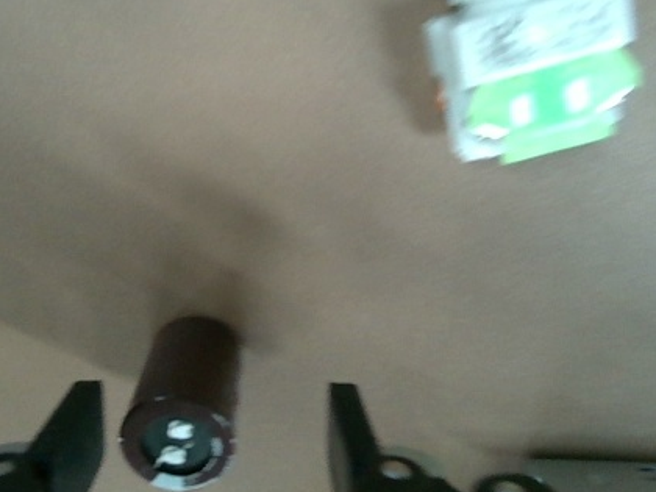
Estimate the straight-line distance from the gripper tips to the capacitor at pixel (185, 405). 2 centimeters.
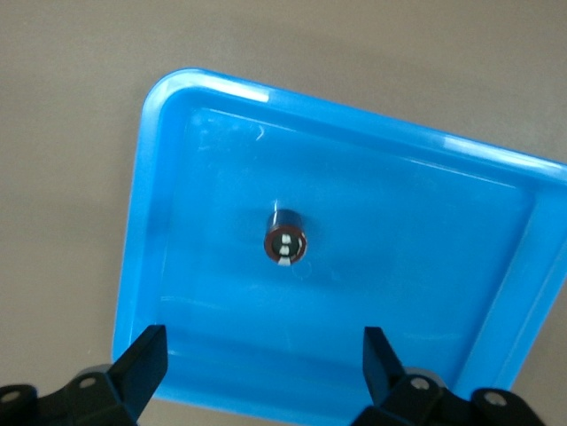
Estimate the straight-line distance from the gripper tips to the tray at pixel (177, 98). 17 centimeters.
